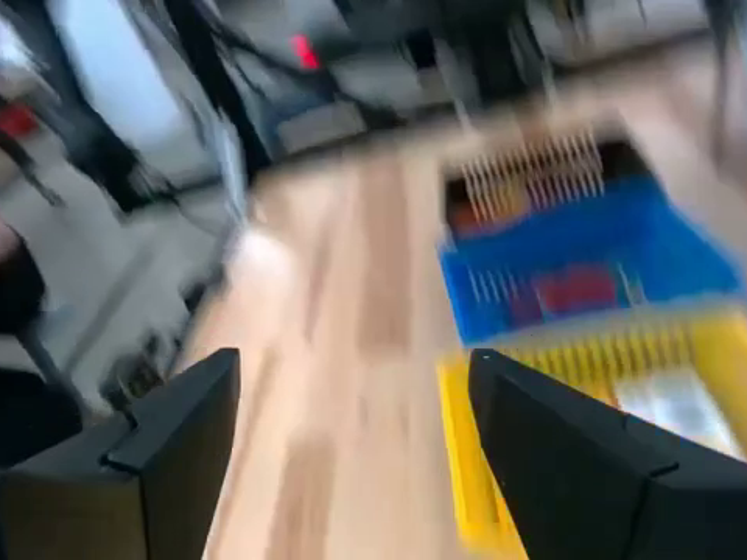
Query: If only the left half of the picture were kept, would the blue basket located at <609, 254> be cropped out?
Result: Yes
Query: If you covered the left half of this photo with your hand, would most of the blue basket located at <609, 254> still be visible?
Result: Yes
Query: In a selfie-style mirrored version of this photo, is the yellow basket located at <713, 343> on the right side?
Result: No
